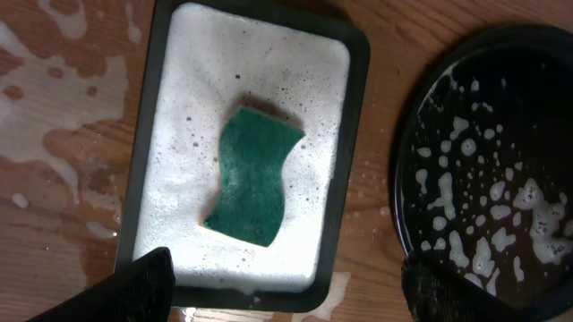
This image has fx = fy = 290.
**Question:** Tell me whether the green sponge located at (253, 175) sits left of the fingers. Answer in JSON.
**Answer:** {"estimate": true}

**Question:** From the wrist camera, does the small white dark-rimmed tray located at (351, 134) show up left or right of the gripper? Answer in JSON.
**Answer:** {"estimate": "right"}

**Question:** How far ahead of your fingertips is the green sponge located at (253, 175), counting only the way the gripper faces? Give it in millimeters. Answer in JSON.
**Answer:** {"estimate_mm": 157}

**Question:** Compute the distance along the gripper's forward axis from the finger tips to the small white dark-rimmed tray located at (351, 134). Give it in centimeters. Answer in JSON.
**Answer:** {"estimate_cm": 20.7}

